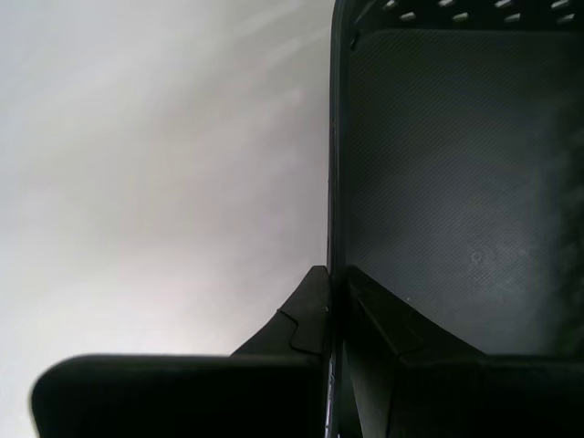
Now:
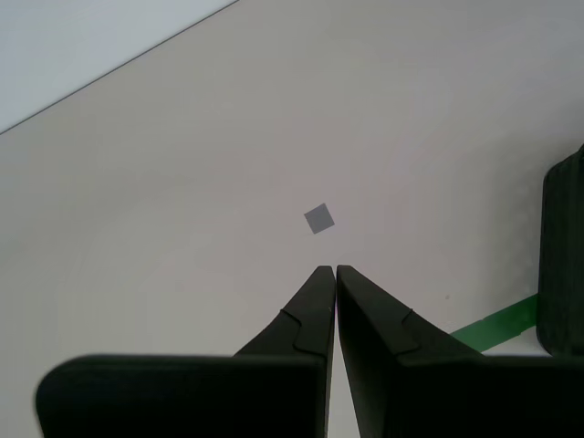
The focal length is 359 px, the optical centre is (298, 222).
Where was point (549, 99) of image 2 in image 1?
out of view
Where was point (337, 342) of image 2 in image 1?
on the gripper
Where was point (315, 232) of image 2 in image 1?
out of view
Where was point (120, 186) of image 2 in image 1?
out of view
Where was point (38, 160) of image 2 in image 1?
out of view
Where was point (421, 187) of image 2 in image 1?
out of view
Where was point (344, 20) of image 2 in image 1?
out of view
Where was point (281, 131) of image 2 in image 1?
out of view
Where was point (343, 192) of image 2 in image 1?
out of view
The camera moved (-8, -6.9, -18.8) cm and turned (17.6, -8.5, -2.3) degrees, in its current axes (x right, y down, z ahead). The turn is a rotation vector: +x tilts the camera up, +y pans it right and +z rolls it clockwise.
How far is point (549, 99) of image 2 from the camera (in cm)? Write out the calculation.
Same point in image 1: out of view, so can't triangulate
Depth ~ 32.3 cm
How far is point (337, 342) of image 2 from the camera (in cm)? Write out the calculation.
Same point in image 1: it moves with the camera, so can't triangulate
Depth ~ 9.3 cm
